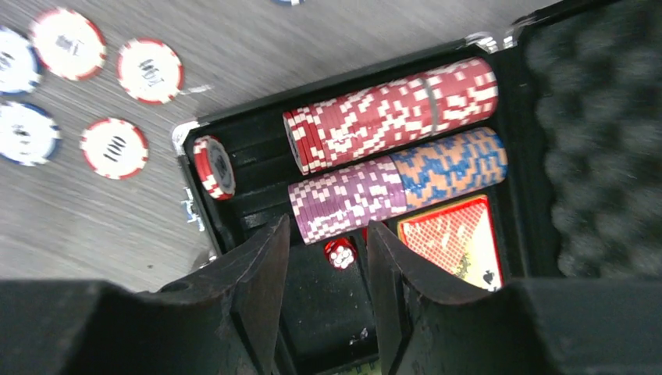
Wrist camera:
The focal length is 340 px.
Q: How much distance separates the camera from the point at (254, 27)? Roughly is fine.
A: Roughly 22 cm
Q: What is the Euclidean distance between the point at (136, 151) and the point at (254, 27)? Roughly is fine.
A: Roughly 11 cm
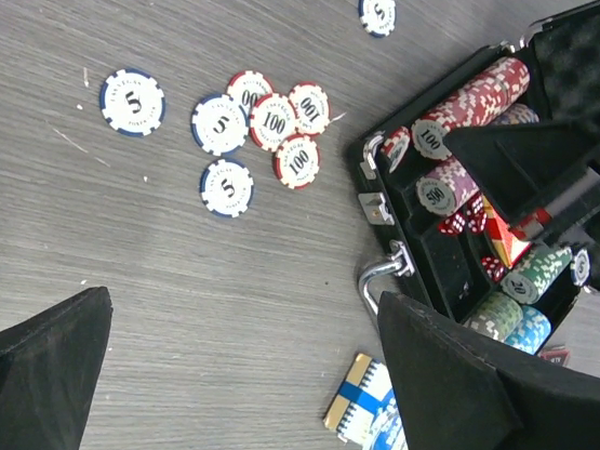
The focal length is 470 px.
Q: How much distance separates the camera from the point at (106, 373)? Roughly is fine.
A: Roughly 28 cm
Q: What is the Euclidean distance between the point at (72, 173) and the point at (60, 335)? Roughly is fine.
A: Roughly 18 cm
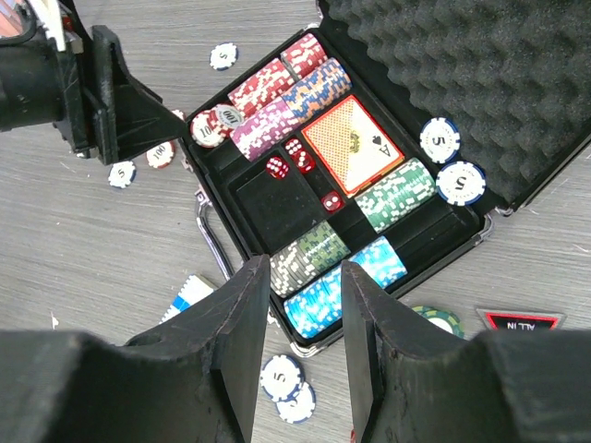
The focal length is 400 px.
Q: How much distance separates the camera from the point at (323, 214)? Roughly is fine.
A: Roughly 39 cm
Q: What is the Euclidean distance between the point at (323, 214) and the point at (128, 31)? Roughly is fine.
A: Roughly 43 cm
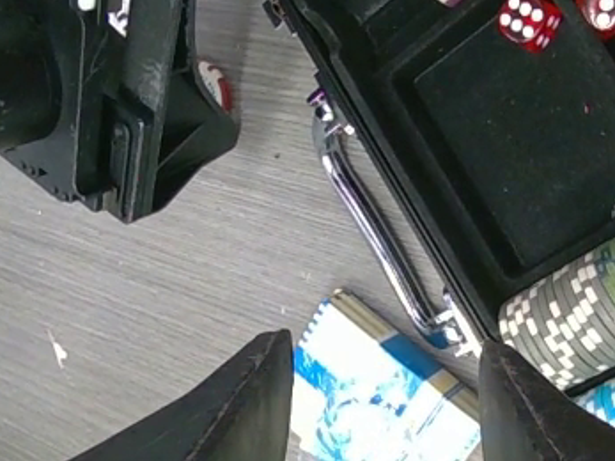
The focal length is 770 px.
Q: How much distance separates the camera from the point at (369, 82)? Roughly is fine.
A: Roughly 31 cm
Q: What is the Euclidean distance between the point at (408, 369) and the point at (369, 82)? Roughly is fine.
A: Roughly 12 cm
